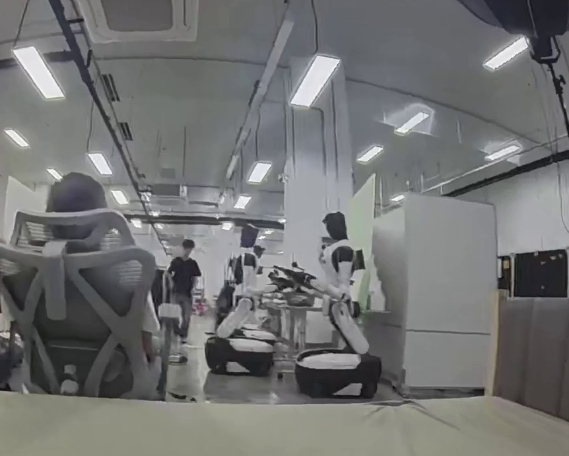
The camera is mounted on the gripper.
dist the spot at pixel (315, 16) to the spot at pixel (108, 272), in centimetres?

about 531.6 centimetres

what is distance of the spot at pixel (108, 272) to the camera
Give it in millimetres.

about 918 millimetres

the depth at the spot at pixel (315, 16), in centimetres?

about 504.6 centimetres

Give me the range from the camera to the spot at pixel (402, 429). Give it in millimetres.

about 806 millimetres

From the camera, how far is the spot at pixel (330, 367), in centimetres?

about 278.9 centimetres

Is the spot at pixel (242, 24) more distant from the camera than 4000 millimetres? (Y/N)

Y

